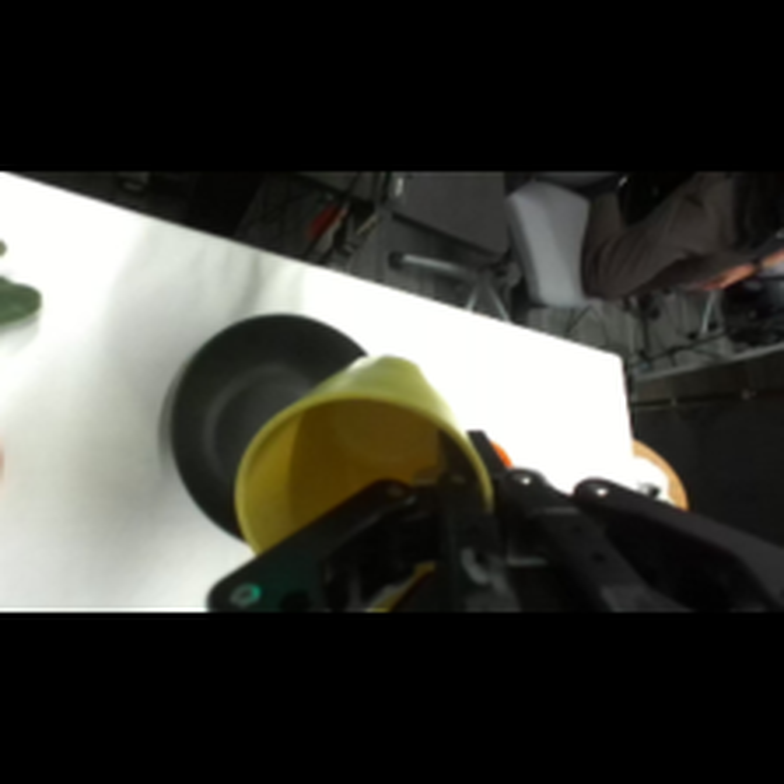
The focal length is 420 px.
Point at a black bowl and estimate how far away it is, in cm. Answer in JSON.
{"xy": [229, 393], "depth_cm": 33.9}
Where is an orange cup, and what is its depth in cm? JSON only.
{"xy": [659, 474], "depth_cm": 88.4}
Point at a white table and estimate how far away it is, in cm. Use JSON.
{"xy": [106, 351], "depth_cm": 30.8}
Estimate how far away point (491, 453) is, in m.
0.14
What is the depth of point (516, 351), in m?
0.56
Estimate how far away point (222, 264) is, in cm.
36.6
